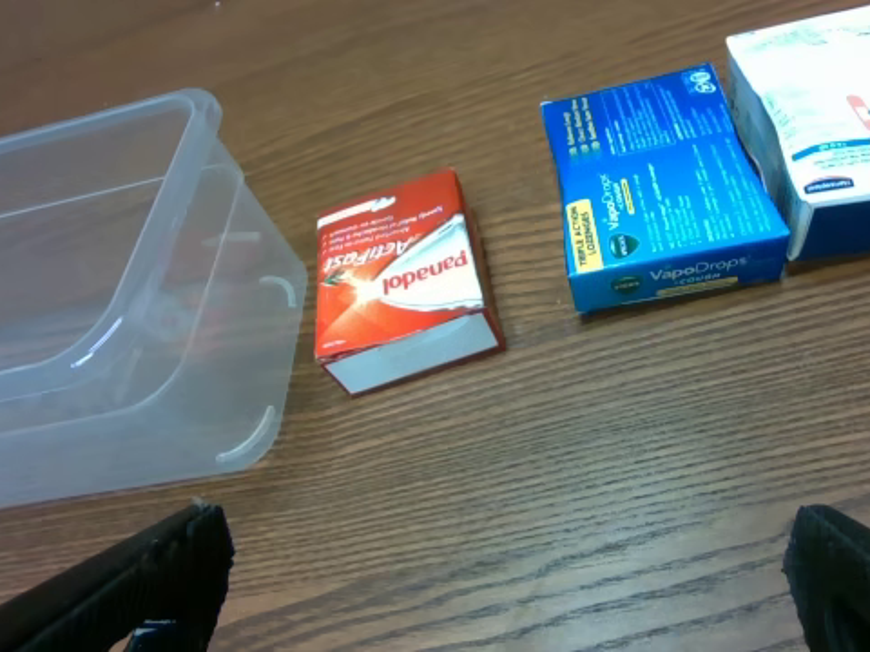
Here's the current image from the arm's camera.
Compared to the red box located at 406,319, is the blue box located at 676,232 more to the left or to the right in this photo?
right
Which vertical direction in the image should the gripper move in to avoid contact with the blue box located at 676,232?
down
